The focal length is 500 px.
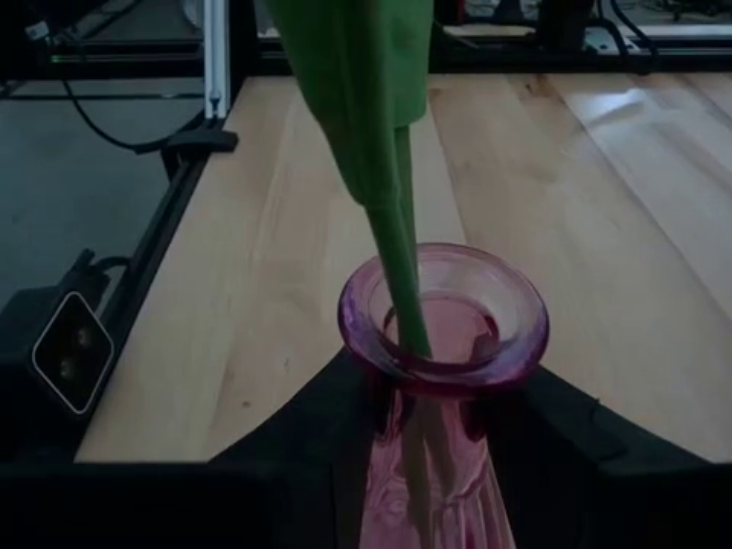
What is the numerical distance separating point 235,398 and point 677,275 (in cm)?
26.7

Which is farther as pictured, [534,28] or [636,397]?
[534,28]

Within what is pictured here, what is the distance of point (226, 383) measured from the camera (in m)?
0.245

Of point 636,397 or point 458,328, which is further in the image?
point 636,397

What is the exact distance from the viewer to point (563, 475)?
6.6 centimetres

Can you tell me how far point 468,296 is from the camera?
0.318 feet

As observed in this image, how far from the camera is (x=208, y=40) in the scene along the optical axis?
0.474 meters

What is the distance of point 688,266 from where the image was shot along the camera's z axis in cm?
30.3

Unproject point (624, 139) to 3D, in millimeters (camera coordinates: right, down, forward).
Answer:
(228, -119, 429)

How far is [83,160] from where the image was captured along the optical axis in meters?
2.043

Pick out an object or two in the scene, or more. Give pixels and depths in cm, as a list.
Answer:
- green stem (401, 260): 8.1 cm

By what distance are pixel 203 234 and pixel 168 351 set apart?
101mm

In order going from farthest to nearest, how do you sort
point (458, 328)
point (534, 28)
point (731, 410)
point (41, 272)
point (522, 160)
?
point (41, 272)
point (534, 28)
point (522, 160)
point (731, 410)
point (458, 328)

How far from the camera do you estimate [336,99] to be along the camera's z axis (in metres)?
0.066

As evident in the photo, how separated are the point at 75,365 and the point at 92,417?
3.1cm

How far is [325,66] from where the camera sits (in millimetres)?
64

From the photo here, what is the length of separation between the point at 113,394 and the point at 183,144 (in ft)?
0.791

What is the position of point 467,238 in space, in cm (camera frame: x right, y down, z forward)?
(6.7, -2.4, 32.7)
